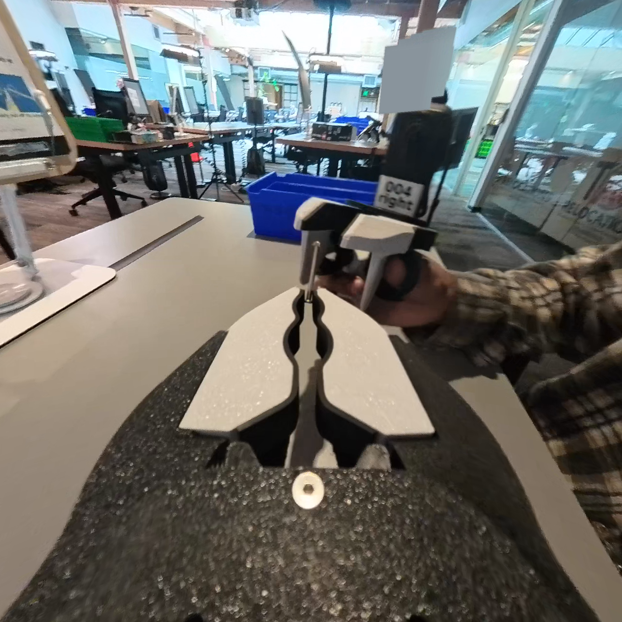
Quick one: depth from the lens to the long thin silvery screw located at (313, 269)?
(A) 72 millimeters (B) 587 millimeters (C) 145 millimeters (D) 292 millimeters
C
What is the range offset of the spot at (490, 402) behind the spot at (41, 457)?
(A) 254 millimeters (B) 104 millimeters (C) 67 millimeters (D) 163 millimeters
C
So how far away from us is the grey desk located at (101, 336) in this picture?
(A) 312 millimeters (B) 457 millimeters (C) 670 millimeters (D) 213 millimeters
A
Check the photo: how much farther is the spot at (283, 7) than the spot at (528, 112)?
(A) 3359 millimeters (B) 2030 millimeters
B
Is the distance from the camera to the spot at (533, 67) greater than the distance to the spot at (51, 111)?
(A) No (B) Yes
B
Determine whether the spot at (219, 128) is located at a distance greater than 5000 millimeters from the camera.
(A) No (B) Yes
A
